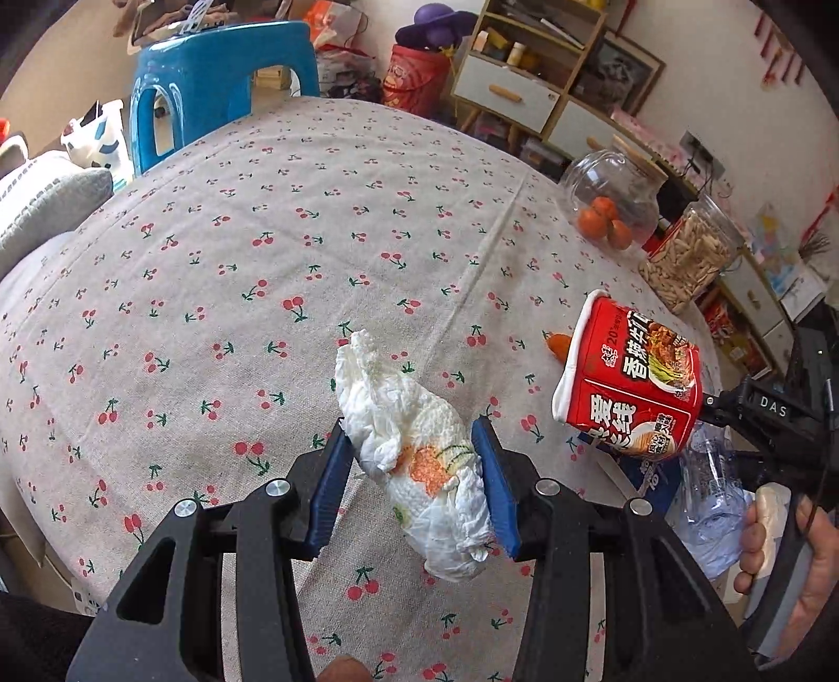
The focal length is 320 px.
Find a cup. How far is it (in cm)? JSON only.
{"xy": [630, 378], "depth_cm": 14.2}
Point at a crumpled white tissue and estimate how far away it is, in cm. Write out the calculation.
Pixel: (399, 399)
Edge pixels: (373, 479), (463, 424)
Apparent size = sqrt((463 - 373)^2 + (479 - 424)^2) = 105 px
Physical size ≈ 3.5 cm
Distance = focal length * physical size / apparent size = 320 * 3.5 / 105 = 10.7 cm
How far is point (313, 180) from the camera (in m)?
0.249
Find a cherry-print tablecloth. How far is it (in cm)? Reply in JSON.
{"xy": [210, 263], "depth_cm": 18.0}
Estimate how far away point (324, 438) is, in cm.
14.5
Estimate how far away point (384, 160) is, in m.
0.293
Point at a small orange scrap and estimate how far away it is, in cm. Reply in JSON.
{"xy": [559, 344], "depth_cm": 20.5}
